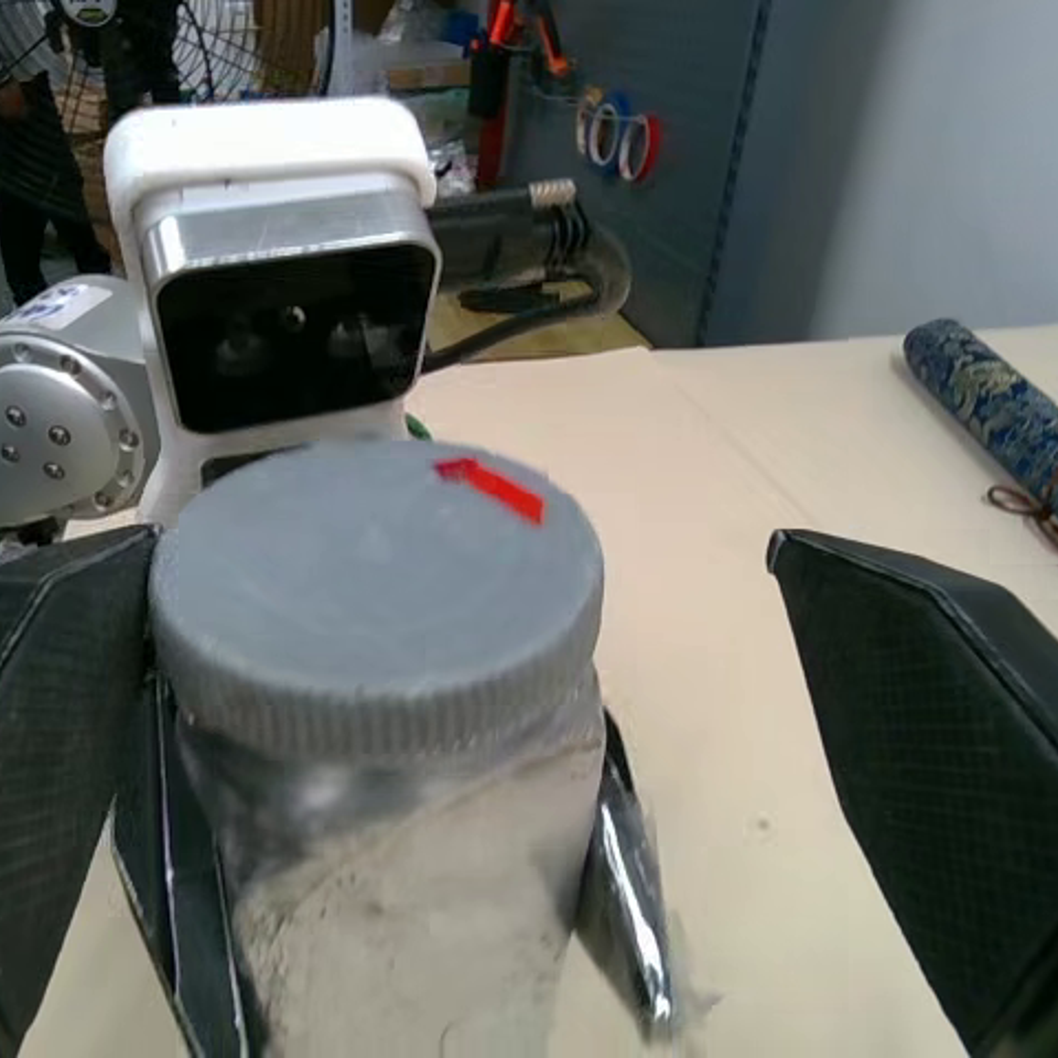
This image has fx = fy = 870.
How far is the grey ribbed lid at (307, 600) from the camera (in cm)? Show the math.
Physical span: about 4.3 cm
Edges: (150, 600), (600, 600)
Span in pixels = 600 - 150 = 450 px
Distance = focal length * physical span / span in pixels = 870 * 4.3 / 450 = 8.3 cm
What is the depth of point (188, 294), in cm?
12.0
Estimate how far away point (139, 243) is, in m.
0.121
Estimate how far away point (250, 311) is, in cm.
12.6
